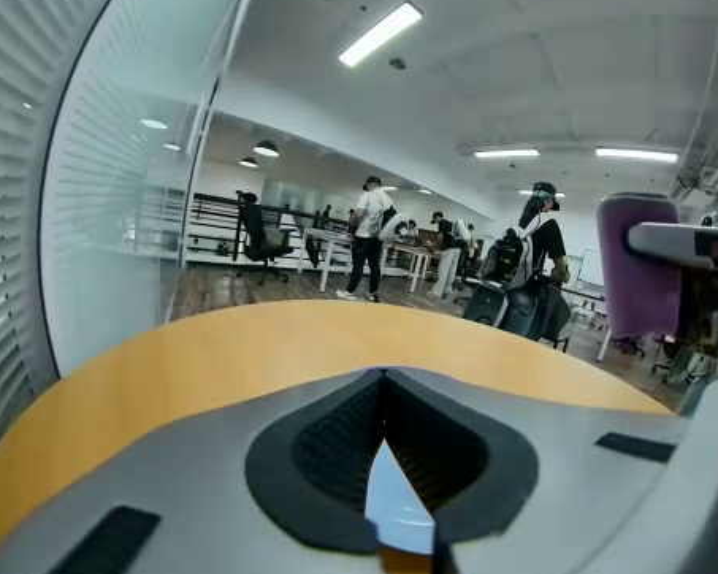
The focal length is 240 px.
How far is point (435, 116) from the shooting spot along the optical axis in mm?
3979

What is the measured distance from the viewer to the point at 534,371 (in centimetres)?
44.3

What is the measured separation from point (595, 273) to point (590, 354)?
395.6 cm

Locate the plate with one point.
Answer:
[400, 505]

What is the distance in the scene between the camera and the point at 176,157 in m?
1.067

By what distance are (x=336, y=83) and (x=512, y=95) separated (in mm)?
2902

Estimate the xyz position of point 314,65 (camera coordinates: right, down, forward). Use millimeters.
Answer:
(-755, -3345, 2743)

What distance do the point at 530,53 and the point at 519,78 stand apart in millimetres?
551

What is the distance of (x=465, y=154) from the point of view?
16.036 feet

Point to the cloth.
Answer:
(641, 270)

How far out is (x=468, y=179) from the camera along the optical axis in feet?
17.714

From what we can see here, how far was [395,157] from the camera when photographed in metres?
4.107

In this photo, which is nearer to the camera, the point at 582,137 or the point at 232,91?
the point at 232,91

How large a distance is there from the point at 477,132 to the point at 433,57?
2274 millimetres

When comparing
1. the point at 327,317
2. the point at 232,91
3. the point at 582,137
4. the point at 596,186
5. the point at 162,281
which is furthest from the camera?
the point at 596,186

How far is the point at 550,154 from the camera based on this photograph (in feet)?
12.106

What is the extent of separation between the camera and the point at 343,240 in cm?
297.3

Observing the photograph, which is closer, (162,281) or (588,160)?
(162,281)

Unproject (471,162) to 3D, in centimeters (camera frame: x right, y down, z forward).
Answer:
(286.4, -313.5, 518.2)
